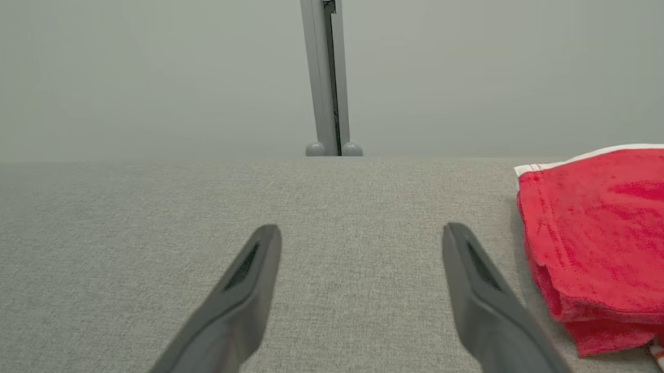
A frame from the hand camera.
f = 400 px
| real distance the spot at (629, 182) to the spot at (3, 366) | 14.7 inches |
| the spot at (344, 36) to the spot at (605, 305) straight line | 24.3 inches |
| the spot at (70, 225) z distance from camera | 13.4 inches |
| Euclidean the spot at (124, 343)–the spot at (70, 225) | 6.5 inches |
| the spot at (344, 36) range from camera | 27.4 inches |
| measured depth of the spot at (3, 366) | 8.5 inches |
